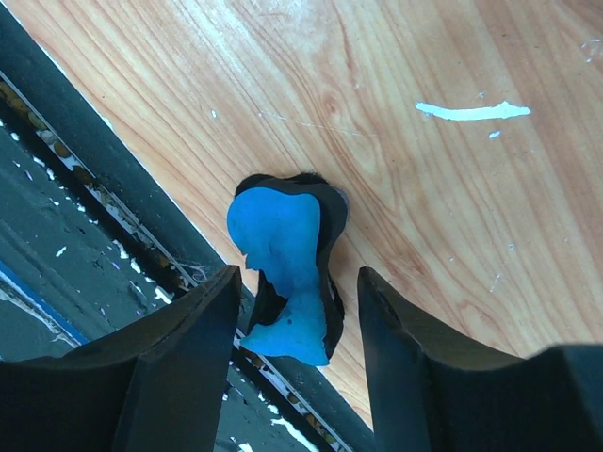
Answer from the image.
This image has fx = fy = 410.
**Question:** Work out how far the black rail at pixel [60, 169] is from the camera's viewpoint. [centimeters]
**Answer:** 17.3

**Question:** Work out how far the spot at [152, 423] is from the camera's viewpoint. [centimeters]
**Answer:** 6.9

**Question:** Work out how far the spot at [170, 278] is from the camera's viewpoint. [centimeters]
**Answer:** 19.0

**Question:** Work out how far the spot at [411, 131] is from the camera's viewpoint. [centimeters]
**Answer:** 13.0

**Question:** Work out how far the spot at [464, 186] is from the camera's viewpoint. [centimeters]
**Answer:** 13.5

